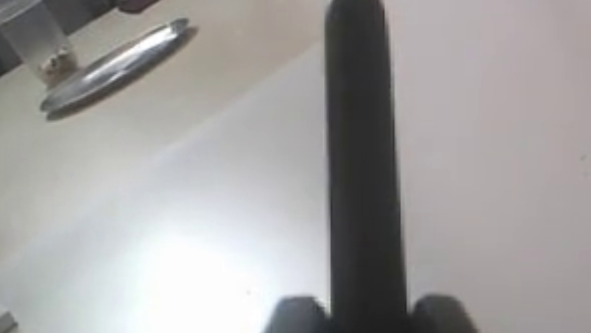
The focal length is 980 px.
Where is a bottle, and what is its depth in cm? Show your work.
Position in the image: (17, 7)
Edge pixels: (9, 40), (50, 10)
Apparent size = sqrt((50 - 9)^2 + (40 - 10)^2) = 51 px
Real size: about 8.9 cm
Depth = focal length * real size / apparent size = 980 * 8.9 / 51 = 171.0 cm
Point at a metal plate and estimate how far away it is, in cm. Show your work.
Position in the image: (137, 57)
Edge pixels: (42, 109), (193, 26)
Apparent size = sqrt((193 - 42)^2 + (109 - 26)^2) = 172 px
Real size: about 27.0 cm
Depth = focal length * real size / apparent size = 980 * 27.0 / 172 = 153.8 cm
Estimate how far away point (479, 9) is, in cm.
84.8
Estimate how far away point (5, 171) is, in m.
1.336
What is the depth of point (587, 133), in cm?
53.9
